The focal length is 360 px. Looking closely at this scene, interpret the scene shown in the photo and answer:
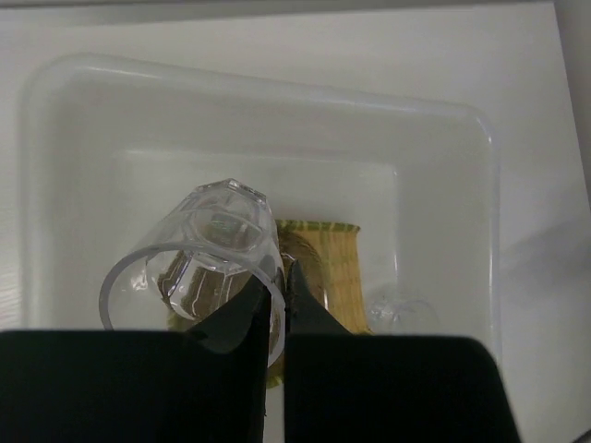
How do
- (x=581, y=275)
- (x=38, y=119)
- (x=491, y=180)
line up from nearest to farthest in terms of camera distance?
1. (x=38, y=119)
2. (x=491, y=180)
3. (x=581, y=275)

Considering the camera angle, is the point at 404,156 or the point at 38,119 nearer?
the point at 38,119

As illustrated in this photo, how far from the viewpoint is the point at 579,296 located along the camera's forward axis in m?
0.591

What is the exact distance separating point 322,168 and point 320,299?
0.488 ft

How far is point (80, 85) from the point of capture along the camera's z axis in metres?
0.228

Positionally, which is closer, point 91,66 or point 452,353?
point 452,353

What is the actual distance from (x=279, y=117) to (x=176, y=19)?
16.3cm

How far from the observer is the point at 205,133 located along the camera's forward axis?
13.04 inches

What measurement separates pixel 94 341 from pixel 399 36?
1.706 ft

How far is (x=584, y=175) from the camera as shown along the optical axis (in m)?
0.597

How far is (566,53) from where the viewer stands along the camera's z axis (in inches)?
22.68

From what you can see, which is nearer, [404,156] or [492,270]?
[492,270]

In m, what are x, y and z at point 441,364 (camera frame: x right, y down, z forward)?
(0.013, 0.012, 0.032)

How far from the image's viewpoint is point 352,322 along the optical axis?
1.320 feet

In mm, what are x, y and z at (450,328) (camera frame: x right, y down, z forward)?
(162, 108, 378)

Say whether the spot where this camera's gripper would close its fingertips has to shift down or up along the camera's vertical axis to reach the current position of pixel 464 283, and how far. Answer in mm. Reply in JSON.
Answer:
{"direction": "down", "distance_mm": 42}

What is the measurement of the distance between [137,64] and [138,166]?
5.13 inches

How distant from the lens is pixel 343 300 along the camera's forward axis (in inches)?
15.78

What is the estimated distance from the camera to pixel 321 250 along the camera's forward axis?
0.389m

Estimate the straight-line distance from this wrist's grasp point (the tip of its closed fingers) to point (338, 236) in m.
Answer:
0.252

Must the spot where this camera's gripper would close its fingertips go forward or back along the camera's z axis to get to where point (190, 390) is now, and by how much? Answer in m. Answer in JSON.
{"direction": "back", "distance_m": 0.112}

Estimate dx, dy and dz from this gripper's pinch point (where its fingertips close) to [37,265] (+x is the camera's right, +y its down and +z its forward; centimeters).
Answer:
(-15.3, 0.8, 7.1)

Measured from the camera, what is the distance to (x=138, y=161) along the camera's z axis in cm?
34.7

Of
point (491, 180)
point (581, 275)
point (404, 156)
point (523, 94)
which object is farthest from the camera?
point (581, 275)

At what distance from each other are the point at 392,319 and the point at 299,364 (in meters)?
0.454

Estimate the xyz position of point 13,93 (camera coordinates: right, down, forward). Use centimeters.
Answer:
(-24.5, -11.4, 31.2)

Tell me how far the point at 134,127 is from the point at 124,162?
1.81 inches
